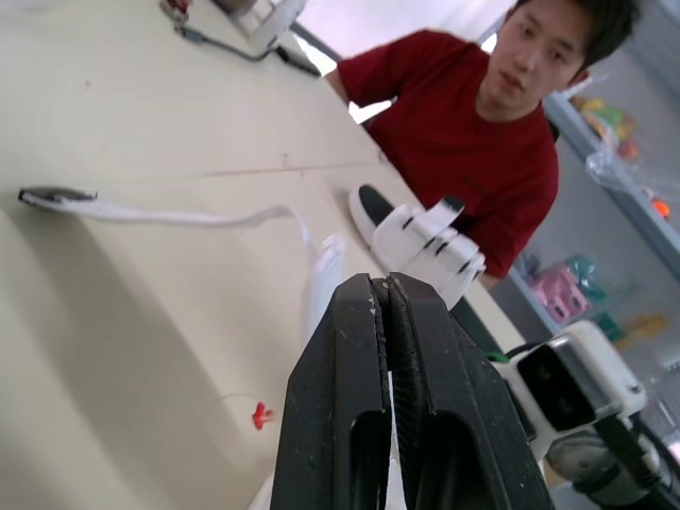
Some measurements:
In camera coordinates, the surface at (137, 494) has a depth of 14cm.
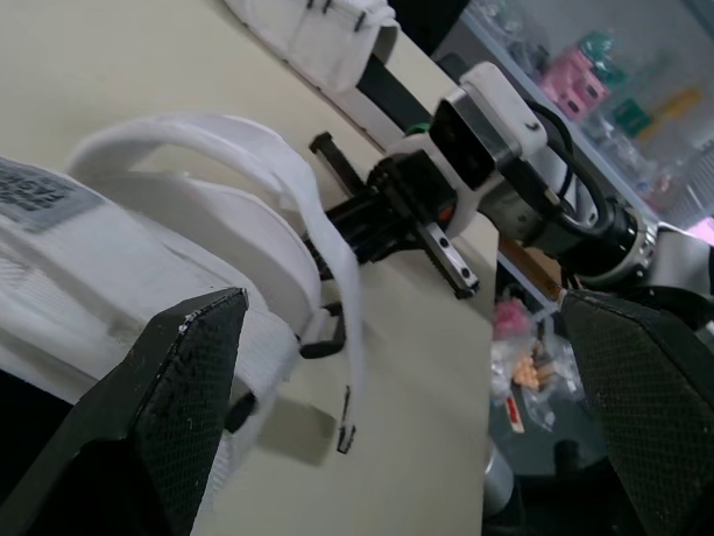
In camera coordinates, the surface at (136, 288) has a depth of 12cm.
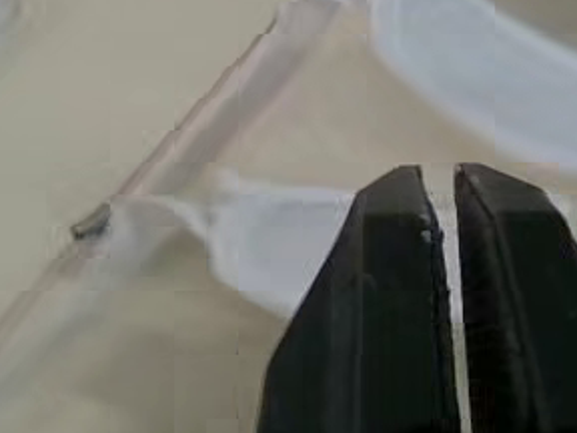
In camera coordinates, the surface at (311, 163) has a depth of 26cm.
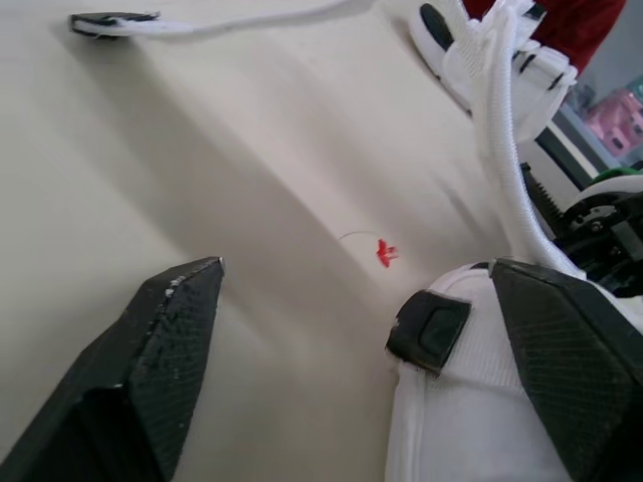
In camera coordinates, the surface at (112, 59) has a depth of 13cm.
